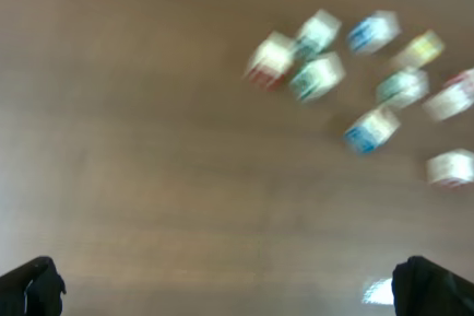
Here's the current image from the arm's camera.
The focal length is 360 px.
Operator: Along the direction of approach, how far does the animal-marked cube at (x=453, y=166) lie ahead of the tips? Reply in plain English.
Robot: In the gripper's forward direction, the gap from the tips to the animal-marked cube at (x=453, y=166) measures 0.270 m.
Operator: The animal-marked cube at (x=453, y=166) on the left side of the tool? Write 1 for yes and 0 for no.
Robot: 0
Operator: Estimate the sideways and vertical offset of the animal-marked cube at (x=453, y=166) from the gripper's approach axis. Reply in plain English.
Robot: In the tool frame, pointing the fingers straight at the animal-marked cube at (x=453, y=166) calls for a shift of 0.245 m to the right and 0.115 m down.
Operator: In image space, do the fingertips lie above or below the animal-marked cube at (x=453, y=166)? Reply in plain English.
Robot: In the picture, the fingertips are below the animal-marked cube at (x=453, y=166).
